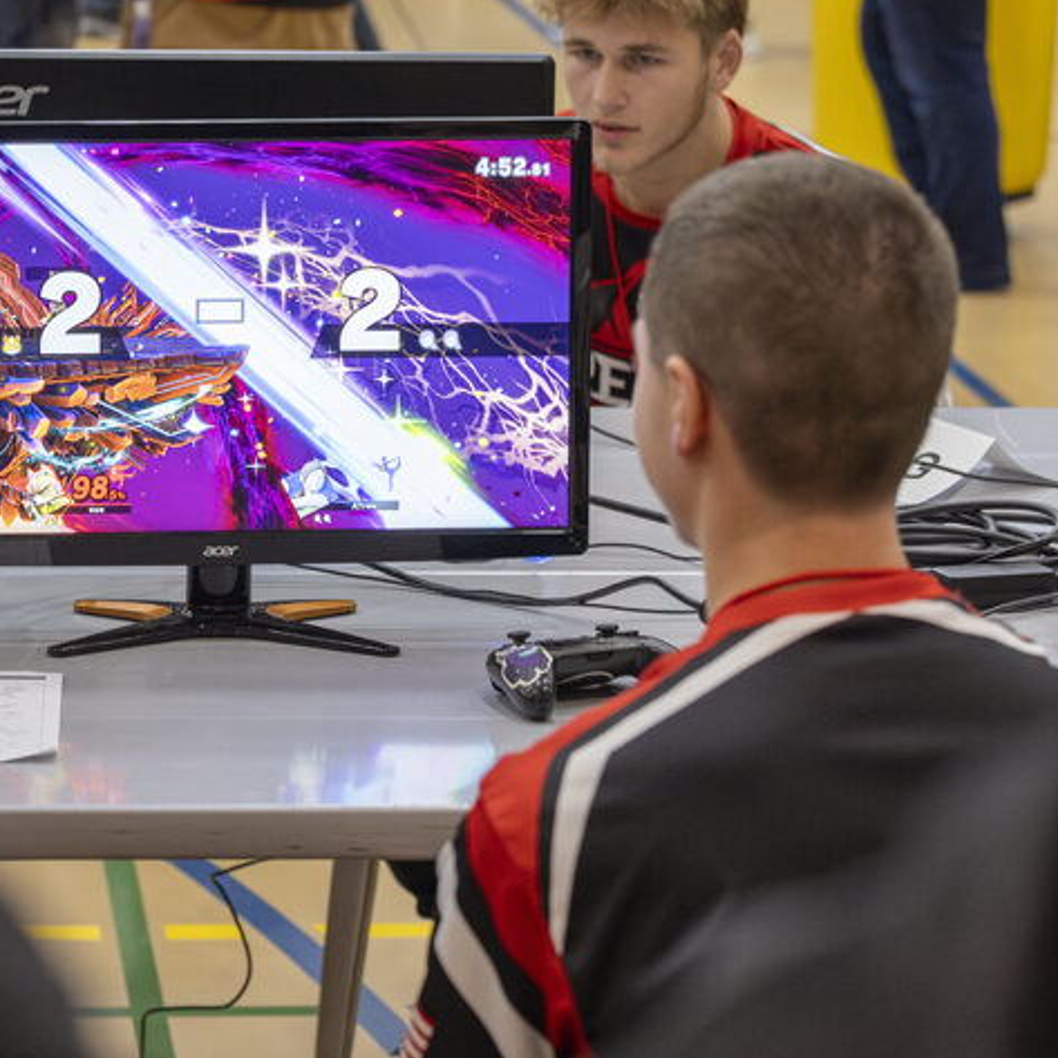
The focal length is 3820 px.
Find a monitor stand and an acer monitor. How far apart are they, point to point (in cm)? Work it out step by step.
Monitor stand: at (220, 616), depth ≈ 302.6 cm
Acer monitor: at (215, 352), depth ≈ 299.7 cm
Offset across the image ≈ 21.1 cm
Depth offset = 302.6 − 299.7 = 2.9 cm
Straight-line distance = √(offset across the image² + depth offset²) = √(21.1² + 2.9²) = 21.3 cm
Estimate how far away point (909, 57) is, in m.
5.880
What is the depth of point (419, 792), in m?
2.726
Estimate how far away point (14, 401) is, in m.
3.002
